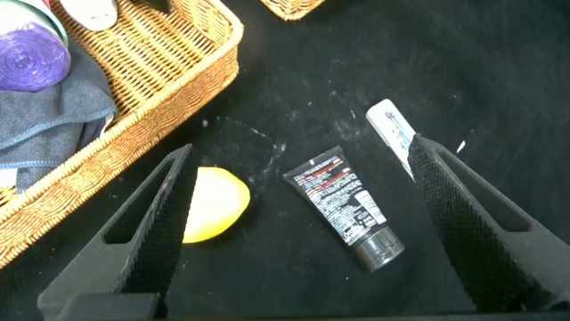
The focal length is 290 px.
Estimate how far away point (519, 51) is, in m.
0.444
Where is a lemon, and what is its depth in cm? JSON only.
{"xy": [214, 205], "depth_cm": 24.3}
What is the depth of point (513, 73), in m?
0.427
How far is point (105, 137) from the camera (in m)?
0.229
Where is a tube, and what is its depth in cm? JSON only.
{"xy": [344, 205], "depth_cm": 28.5}
